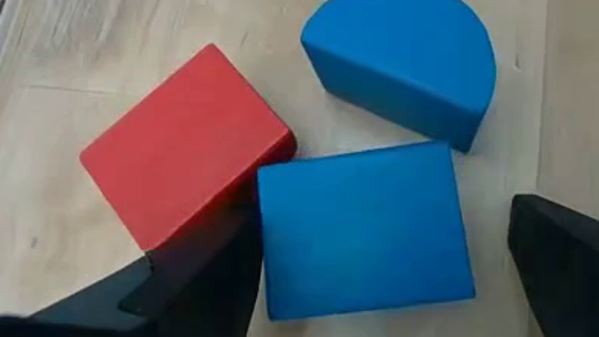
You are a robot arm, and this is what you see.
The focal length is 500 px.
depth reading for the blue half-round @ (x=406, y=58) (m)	0.088
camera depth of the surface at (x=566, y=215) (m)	0.090
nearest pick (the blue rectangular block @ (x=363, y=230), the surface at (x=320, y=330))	blue rectangular block @ (x=363, y=230)
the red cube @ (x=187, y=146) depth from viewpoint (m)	0.101
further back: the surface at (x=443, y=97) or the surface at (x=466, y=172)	surface at (x=466, y=172)
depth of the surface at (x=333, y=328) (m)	0.109
